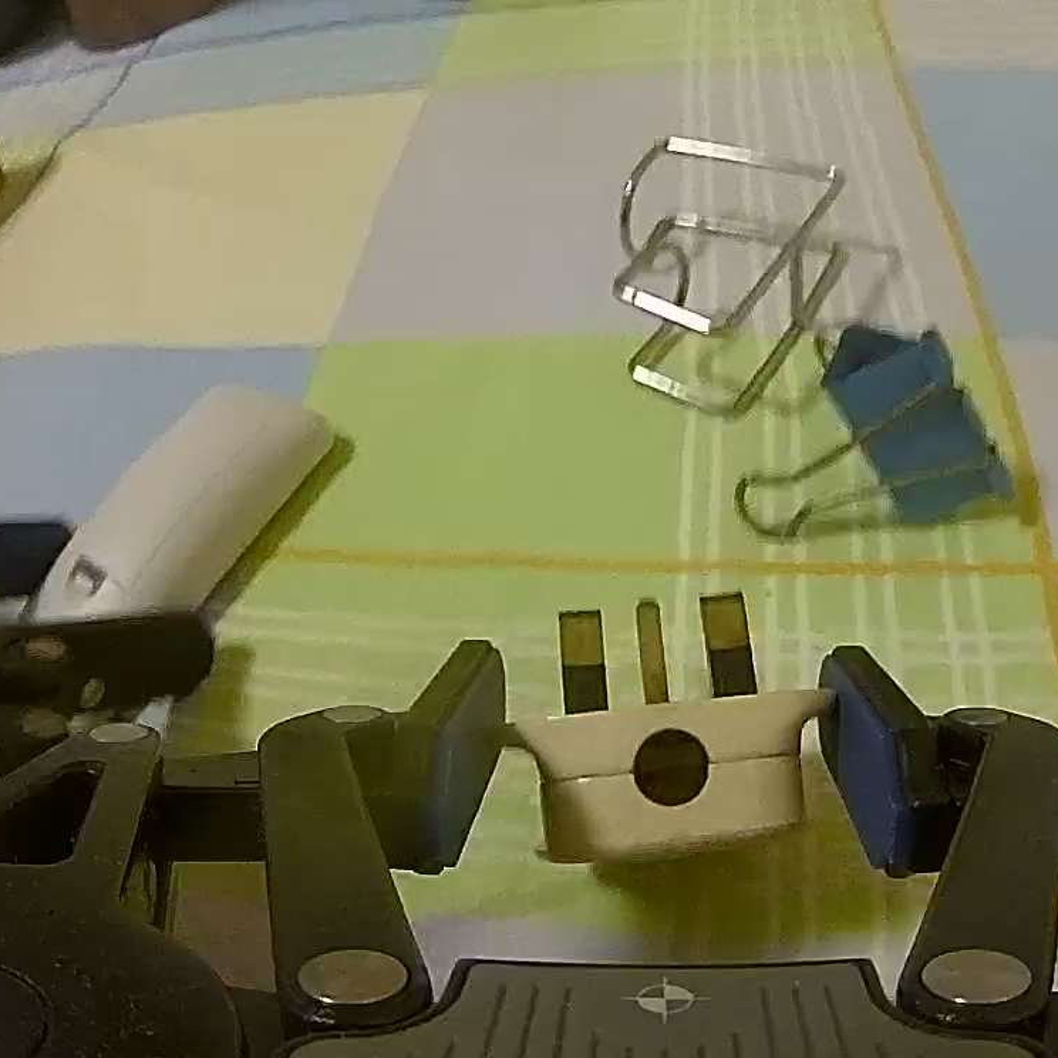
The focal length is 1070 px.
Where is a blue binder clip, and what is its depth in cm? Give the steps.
Location: (898, 397)
Endpoints: (857, 324), (875, 501)
Apparent span = sqrt((875 - 857)^2 + (501 - 324)^2) = 178 px
Real span ≈ 3.5 cm
Depth = focal length * real span / apparent span = 1070 * 3.5 / 178 = 21.0 cm
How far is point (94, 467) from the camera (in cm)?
25.3
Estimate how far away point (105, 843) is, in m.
0.07
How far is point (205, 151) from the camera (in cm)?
36.9
